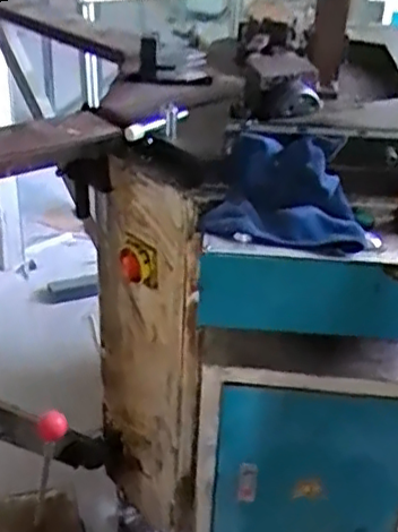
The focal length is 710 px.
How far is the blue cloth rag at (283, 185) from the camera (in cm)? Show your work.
Endpoints: (200, 230), (366, 231)
Real span ≈ 22.4 cm
Span in the image = √((366 - 200)² + (231 - 230)²) = 166 px
Depth = focal length × real span / span in the image = 710 × 22.4 / 166 = 95.8 cm
